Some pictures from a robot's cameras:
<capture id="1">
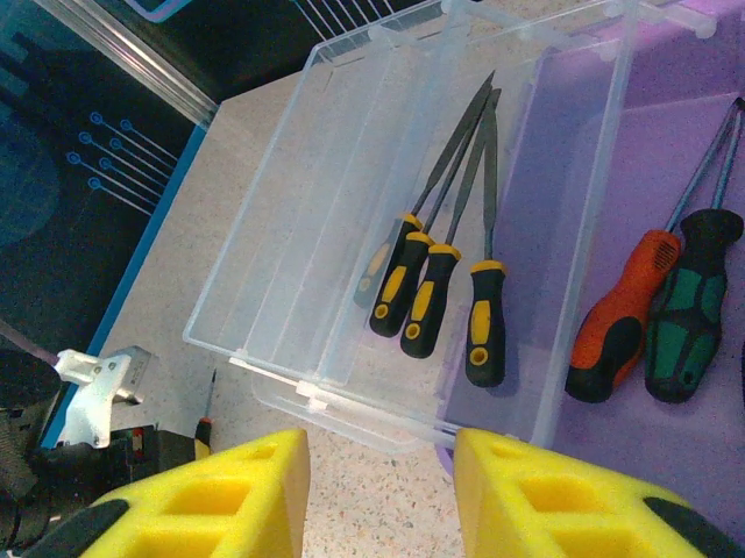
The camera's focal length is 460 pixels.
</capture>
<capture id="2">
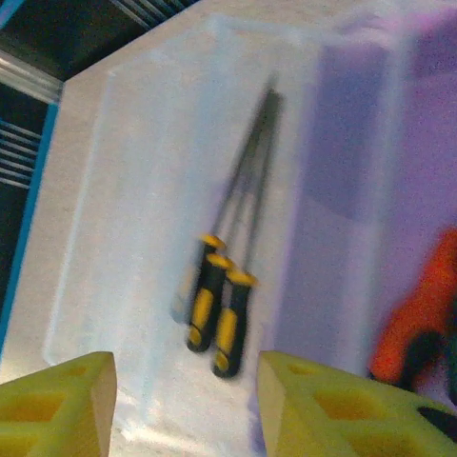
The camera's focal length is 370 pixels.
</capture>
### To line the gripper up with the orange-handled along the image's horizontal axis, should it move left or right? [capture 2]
right

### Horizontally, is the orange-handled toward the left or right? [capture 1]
right

